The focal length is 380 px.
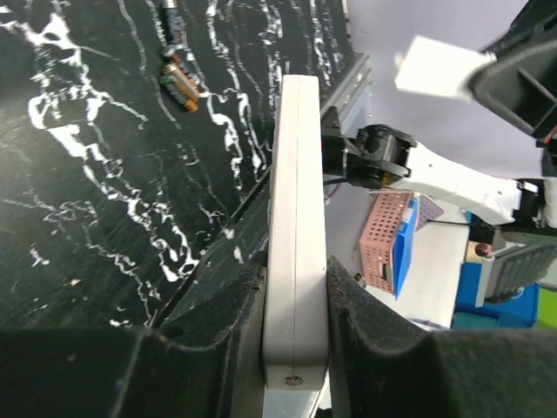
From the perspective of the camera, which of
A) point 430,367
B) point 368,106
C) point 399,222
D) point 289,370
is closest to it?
point 430,367

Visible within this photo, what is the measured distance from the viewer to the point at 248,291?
0.099 meters

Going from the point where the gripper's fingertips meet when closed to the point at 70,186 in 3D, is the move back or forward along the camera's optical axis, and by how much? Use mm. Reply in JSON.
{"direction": "forward", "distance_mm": 129}

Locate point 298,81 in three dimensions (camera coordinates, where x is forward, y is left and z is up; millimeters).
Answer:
(192, -10, 65)

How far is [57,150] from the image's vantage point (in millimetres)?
266

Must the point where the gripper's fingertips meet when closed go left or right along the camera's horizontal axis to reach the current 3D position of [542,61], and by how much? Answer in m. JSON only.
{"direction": "right", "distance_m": 0.151}

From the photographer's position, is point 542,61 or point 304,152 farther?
point 542,61

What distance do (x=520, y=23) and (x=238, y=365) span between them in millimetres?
249

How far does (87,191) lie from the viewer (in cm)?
28.9

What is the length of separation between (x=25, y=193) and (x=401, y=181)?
1.435 feet

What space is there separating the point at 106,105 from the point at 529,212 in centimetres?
56.2

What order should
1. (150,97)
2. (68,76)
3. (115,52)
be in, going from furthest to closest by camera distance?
(150,97) → (115,52) → (68,76)

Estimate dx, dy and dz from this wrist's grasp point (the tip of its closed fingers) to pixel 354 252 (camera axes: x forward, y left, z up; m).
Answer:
(0.742, -0.176, -0.086)

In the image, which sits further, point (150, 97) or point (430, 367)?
point (150, 97)

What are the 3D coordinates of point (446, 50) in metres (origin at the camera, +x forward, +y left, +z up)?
(0.186, -0.086, 0.081)

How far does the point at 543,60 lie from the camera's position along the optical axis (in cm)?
21.3

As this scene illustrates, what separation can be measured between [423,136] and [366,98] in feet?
0.515

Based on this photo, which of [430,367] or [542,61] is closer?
[430,367]

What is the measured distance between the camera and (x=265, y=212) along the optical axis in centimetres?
52.0

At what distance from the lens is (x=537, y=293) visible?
2339 mm

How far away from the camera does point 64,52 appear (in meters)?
0.261

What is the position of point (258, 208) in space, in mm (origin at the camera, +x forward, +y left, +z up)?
(500, 26, 0)

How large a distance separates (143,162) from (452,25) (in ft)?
1.937

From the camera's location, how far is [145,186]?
335 mm

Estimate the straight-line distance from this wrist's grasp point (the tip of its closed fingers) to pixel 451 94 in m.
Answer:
0.128

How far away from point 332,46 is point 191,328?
630 millimetres

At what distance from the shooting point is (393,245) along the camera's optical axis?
0.863 m
